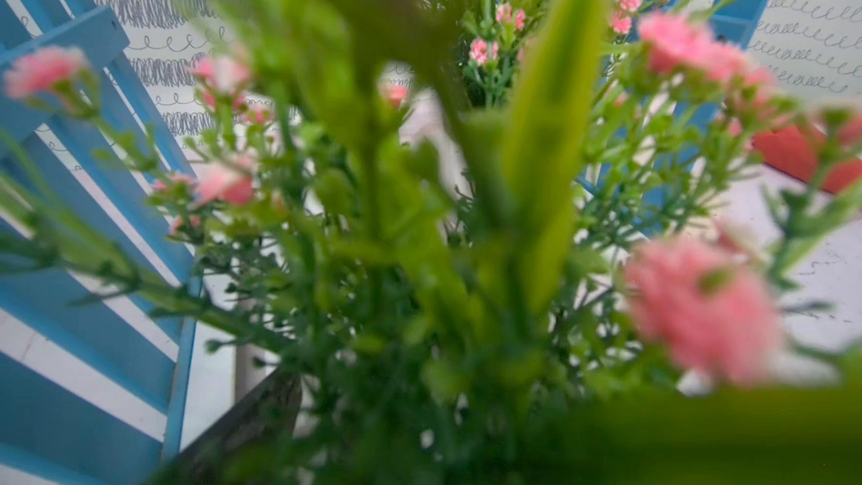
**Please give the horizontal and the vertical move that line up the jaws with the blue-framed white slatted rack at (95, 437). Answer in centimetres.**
12.9 centimeters left and 3.6 centimeters down.

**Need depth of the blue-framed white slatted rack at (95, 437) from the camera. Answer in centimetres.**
11.5 centimeters.

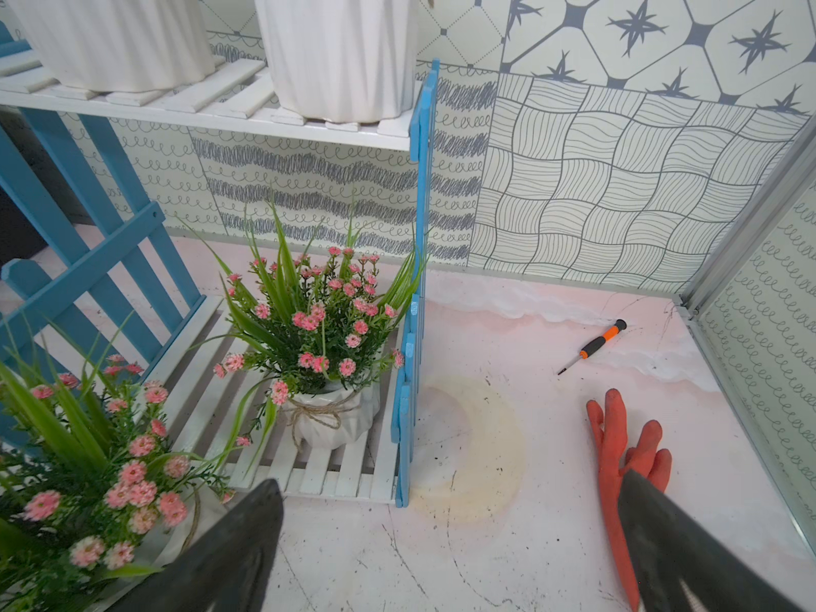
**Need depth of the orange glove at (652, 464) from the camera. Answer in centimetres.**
33.7 centimeters.

